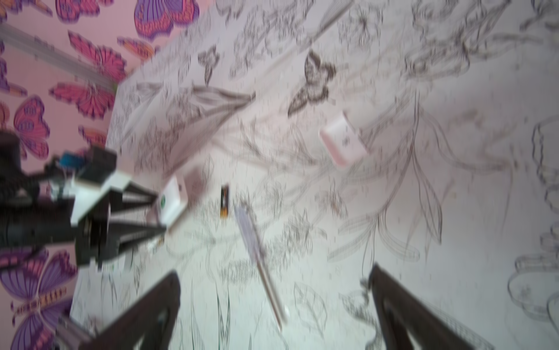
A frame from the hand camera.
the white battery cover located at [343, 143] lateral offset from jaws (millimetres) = right: 82
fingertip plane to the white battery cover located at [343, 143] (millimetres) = 153
